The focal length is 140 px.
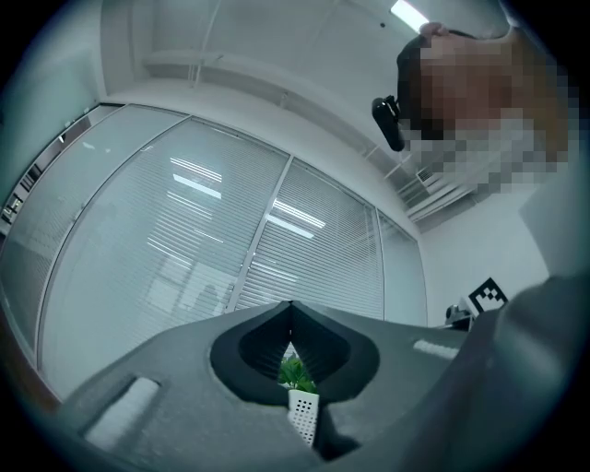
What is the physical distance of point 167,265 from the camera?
0.498 meters

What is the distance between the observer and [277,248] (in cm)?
78.4

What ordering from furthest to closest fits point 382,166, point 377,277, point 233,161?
1. point 382,166
2. point 377,277
3. point 233,161

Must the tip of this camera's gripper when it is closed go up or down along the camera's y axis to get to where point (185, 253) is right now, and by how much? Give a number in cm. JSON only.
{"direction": "down", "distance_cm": 3.8}

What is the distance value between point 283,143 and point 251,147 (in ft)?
1.276

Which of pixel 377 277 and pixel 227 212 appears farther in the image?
pixel 377 277

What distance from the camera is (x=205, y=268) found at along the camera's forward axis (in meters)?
0.575

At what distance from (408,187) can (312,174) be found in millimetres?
2011

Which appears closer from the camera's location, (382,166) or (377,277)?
(377,277)

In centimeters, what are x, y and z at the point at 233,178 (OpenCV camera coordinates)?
(-40.9, -37.8, 84.9)

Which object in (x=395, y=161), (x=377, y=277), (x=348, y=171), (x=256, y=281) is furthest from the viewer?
(x=395, y=161)

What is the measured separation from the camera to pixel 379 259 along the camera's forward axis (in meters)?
1.163

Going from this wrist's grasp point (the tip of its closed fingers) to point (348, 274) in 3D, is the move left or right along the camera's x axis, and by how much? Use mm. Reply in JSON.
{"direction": "right", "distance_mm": 368}

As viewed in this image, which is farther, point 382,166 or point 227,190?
point 382,166

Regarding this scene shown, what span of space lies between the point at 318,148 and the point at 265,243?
4.643ft

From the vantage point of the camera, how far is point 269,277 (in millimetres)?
697

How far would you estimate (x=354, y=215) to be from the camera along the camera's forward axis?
4.143 feet

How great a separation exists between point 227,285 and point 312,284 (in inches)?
18.38

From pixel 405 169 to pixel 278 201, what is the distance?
94.19 inches

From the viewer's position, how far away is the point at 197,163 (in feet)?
2.531

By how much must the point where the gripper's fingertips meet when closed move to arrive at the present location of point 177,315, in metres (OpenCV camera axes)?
(-0.510, 0.293, 0.329)

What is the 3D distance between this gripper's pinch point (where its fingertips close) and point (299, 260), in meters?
0.711

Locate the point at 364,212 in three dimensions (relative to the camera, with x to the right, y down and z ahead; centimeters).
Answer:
(74.0, -23.8, 137.9)

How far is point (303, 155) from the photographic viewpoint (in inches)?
52.15

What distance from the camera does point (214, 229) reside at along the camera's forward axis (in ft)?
2.191

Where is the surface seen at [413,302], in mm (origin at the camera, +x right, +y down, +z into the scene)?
(1316, 758, 1178)

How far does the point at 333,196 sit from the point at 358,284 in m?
0.783
